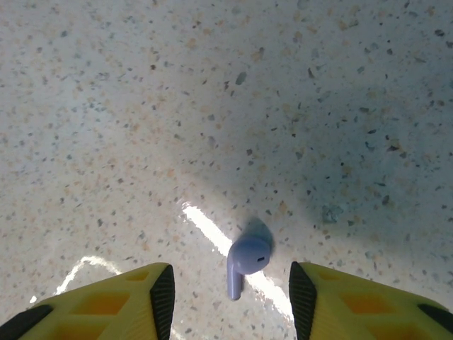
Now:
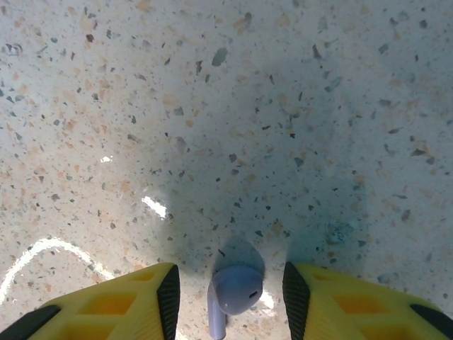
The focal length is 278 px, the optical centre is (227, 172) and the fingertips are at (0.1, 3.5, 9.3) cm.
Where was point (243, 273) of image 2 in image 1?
[255, 244]
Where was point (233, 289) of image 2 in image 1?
[246, 257]
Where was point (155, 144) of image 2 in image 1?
[193, 142]
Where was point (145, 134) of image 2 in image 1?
[186, 134]
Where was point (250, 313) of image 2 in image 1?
[260, 277]
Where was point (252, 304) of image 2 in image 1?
[261, 268]
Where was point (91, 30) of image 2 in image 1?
[154, 62]
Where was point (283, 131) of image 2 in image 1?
[287, 131]
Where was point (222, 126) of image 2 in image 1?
[242, 128]
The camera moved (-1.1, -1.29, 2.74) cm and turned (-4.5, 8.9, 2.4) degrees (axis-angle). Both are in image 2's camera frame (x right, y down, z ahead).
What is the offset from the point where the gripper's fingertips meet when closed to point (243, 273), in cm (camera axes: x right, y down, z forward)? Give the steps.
Same point in image 1: (255, 244)
Lens distortion: small
Corrected for the turn = (255, 244) rotated by (4.5, -8.9, -2.4) degrees = (214, 221)
Parallax in y = 221 - 273 = -52 px
Pixels from centre = 221 - 172 = 49 px
Depth = (focal length · move down - pixels from centre · move ahead) / parallax = (278 · (-1.29) - 49 · 2.74) / (-52) = (-358.62 - 134.26) / (-52) = -492.88 / (-52) = 9.5 cm
Right of the camera = (x - centre x) · depth / focal length = (243 - 227) · 9.5 / 278 = 0.5 cm
Down from the camera = (y - centre y) · depth / focal length = (273 - 172) · 9.5 / 278 = 3.5 cm
Offset = (right, down, depth) - fingertips = (0.5, 3.5, 9.5) - (0.1, 3.5, 9.3) = (0.4, 0.0, 0.2) cm
Would closing now pinch that exact spot? yes
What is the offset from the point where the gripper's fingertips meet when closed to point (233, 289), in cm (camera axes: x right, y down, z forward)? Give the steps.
Same point in image 1: (246, 257)
Lens distortion: small
Corrected for the turn = (246, 257) rotated by (4.5, -8.9, -2.4) degrees = (206, 234)
Parallax in y = 234 - 289 = -55 px
Pixels from centre = 234 - 172 = 62 px
Depth = (focal length · move down - pixels from centre · move ahead) / parallax = (278 · (-1.29) - 62 · 2.74) / (-55) = (-358.62 - 169.88) / (-55) = -528.5 / (-55) = 9.6 cm
Right of the camera = (x - centre x) · depth / focal length = (233 - 227) · 9.6 / 278 = 0.2 cm
Down from the camera = (y - centre y) · depth / focal length = (289 - 172) · 9.6 / 278 = 4.0 cm
Offset = (right, down, depth) - fingertips = (0.2, 4.0, 9.6) - (0.1, 3.5, 9.3) = (0.1, 0.5, 0.3) cm
Would closing now pinch that exact spot? yes
